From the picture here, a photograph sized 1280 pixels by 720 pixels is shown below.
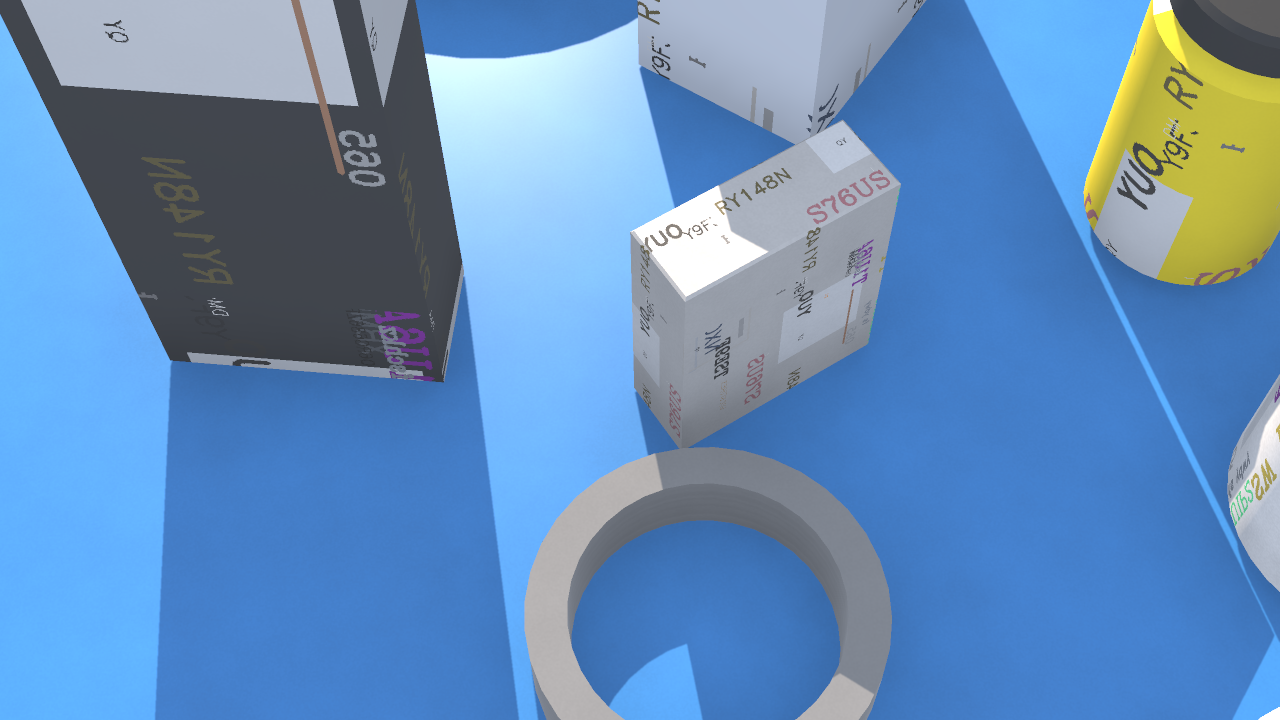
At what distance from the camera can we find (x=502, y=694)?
18.15 inches

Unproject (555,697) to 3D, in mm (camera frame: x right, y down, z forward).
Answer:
(-22, 89, 435)

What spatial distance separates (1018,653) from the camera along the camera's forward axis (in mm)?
466

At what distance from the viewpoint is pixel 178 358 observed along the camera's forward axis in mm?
515

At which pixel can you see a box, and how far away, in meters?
(759, 282), 0.443 meters

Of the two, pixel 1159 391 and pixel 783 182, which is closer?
pixel 783 182

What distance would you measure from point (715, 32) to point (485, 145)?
3.42 inches

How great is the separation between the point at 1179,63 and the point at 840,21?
10.9 centimetres

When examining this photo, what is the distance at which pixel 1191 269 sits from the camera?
1.687 feet

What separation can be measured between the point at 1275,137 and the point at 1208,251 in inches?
2.17

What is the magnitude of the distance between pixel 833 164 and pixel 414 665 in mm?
181

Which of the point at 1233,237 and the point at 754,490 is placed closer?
the point at 754,490

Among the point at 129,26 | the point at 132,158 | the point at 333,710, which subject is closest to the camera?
the point at 129,26

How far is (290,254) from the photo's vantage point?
1.504 ft

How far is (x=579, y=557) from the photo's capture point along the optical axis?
17.95 inches

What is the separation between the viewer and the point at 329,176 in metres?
0.42

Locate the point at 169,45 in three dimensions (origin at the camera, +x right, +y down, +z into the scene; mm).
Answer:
(-110, -73, 387)

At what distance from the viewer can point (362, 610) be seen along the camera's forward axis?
47.4 centimetres
